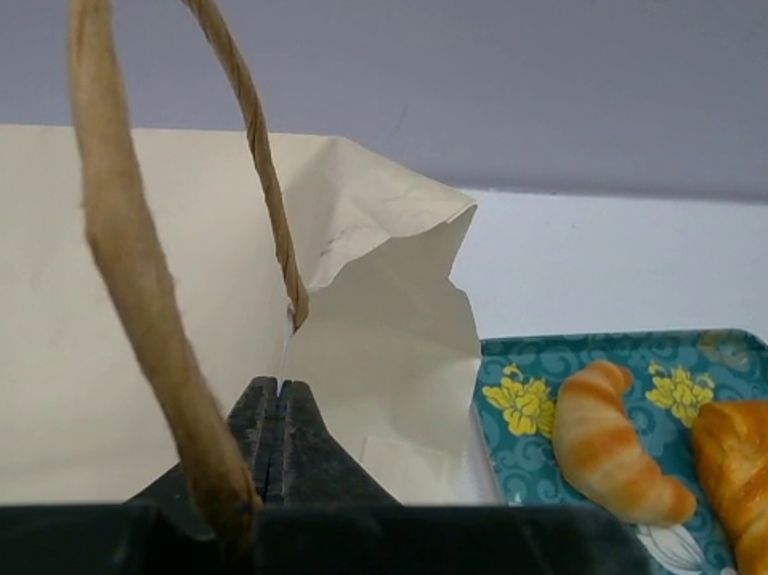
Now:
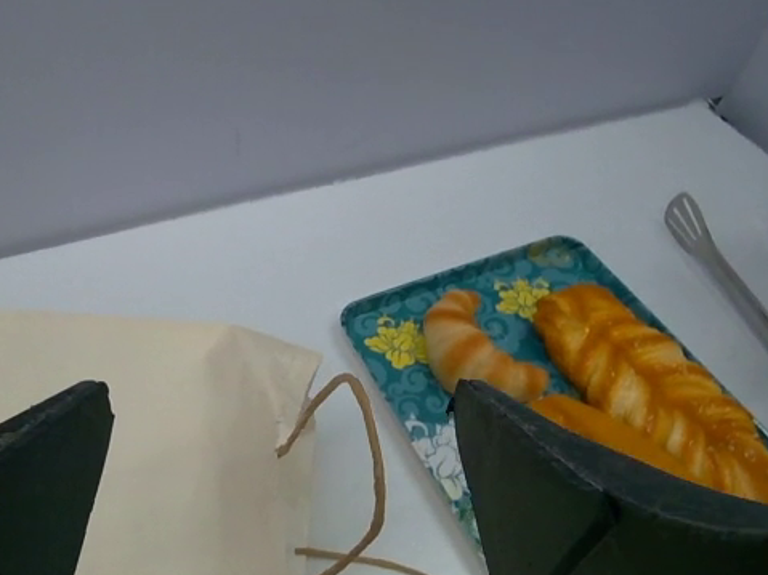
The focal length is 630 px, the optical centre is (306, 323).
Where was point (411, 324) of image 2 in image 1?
[541, 385]
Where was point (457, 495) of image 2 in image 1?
out of view
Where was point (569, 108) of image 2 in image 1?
out of view
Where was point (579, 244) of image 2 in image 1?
[765, 348]
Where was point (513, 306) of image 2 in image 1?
[667, 399]
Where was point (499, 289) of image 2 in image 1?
[654, 373]
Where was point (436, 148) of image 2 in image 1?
[619, 183]
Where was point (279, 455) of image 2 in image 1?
hidden
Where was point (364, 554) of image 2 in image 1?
out of view
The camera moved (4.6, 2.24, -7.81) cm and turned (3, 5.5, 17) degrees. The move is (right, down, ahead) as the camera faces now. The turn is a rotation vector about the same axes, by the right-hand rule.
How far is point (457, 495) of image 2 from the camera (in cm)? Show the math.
In image 1: out of view, so can't triangulate
Depth by eye ≈ 45.2 cm
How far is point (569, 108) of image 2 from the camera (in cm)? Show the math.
In image 1: out of view, so can't triangulate
Depth by eye ≈ 73.1 cm
